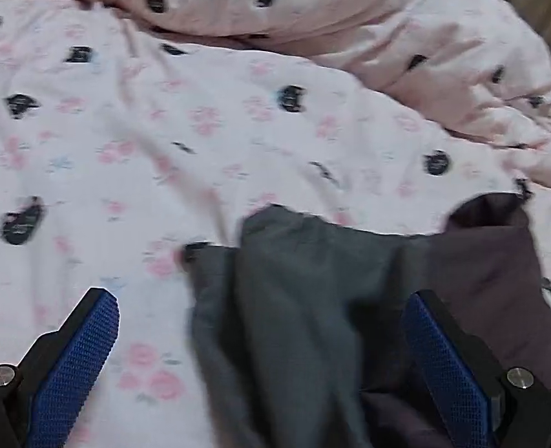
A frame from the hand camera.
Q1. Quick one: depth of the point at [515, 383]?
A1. 69 millimetres

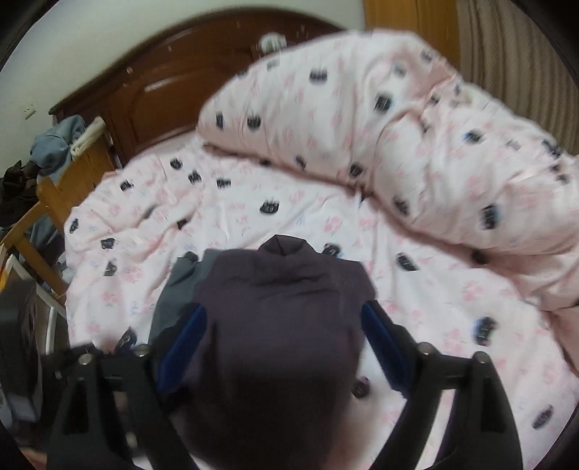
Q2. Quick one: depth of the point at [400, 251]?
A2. 249 millimetres

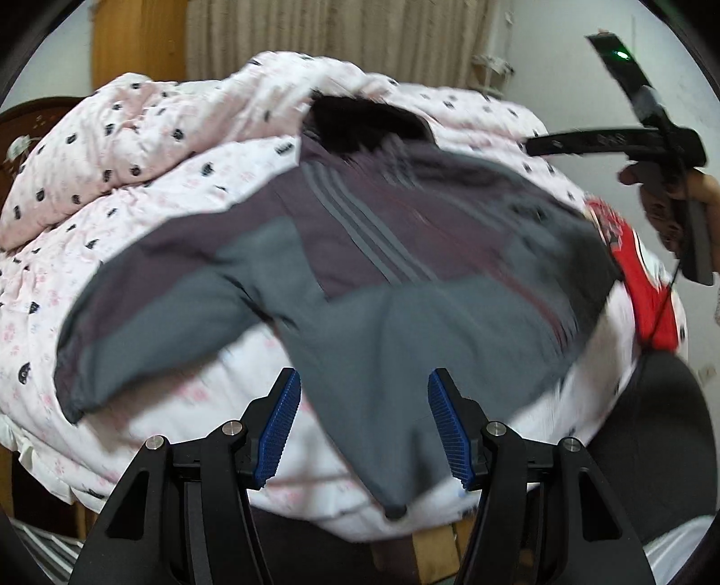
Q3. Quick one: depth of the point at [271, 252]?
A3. 195 millimetres

